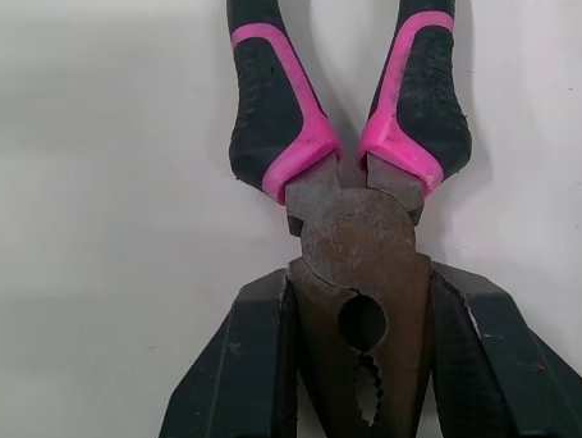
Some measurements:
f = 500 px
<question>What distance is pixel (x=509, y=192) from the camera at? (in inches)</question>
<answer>4.1</answer>
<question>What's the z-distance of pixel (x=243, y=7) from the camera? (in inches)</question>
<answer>4.6</answer>
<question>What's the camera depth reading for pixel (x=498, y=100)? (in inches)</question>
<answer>4.5</answer>
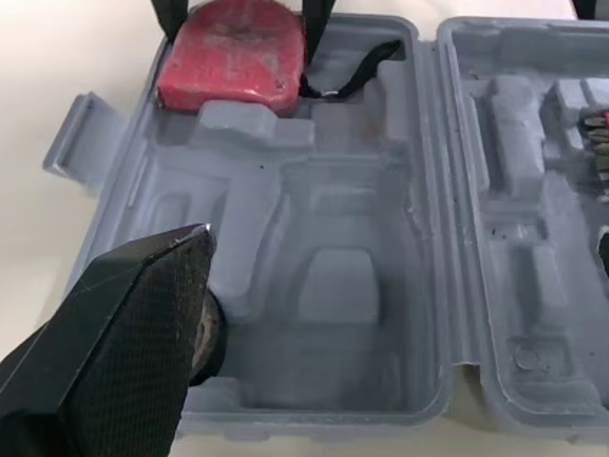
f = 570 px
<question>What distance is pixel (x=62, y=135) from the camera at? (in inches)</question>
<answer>8.3</answer>
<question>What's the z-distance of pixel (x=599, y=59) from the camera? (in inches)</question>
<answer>10.2</answer>
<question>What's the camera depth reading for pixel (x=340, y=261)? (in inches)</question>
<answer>8.0</answer>
